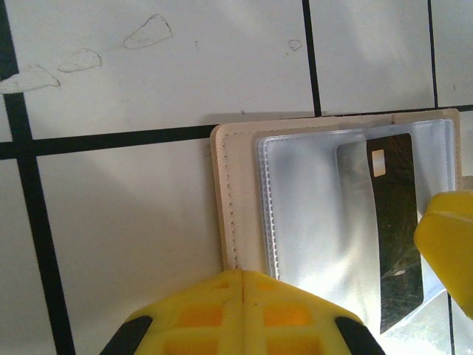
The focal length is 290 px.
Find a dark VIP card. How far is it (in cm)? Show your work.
Location: (389, 153)
Opposite edges: (388, 137), (402, 318)
Apparent size = √((402 − 388)² + (318 − 137)²) = 182 px
Physical size ≈ 8.7 cm
Depth = focal length × physical size / apparent size = 290 × 8.7 / 182 = 13.9 cm
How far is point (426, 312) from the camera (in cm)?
16.7
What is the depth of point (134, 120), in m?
0.082
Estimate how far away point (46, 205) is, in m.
0.071
